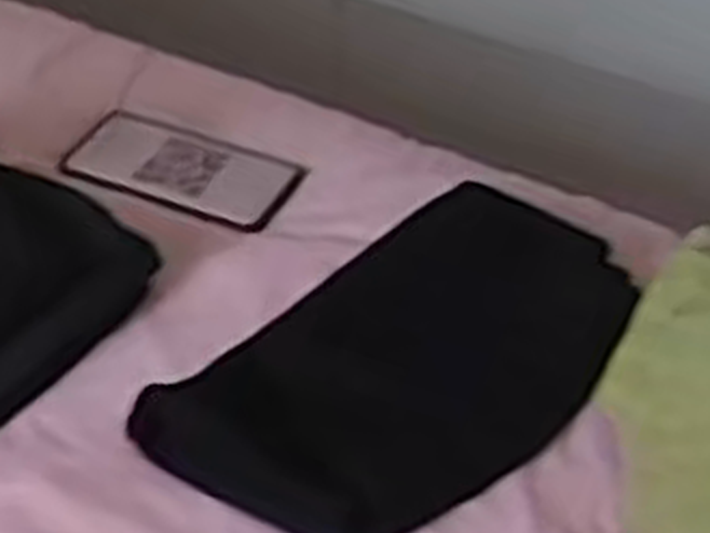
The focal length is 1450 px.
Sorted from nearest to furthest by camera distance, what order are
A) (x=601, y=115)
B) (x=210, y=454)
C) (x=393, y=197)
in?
(x=210, y=454), (x=393, y=197), (x=601, y=115)

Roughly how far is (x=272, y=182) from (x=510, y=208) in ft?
0.598

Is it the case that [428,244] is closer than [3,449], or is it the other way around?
[3,449]

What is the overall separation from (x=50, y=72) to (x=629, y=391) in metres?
0.526

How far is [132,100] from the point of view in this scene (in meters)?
1.060

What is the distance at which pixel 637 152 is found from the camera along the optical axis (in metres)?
1.547

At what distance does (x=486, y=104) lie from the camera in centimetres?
157.8

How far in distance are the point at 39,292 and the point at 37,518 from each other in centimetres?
14.4

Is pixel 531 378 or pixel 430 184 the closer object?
pixel 531 378

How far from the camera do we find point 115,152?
41.09 inches

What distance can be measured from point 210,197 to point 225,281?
0.364ft

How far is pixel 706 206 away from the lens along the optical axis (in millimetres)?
1573

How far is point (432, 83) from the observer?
161.3 centimetres

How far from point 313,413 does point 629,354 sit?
7.19 inches

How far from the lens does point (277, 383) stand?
2.769ft

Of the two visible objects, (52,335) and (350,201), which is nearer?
(52,335)

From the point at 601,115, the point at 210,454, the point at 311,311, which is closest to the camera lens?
the point at 210,454

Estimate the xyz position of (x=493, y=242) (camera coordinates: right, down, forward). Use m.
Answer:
(0.086, -0.015, 0.906)

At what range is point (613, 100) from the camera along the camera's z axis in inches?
59.83

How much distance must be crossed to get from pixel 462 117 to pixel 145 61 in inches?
22.46

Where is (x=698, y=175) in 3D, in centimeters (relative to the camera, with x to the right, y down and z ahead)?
(36.7, -9.7, 155.0)

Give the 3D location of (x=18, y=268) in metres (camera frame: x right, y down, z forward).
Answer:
(-0.196, 0.001, 0.847)

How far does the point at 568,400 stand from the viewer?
0.849 metres
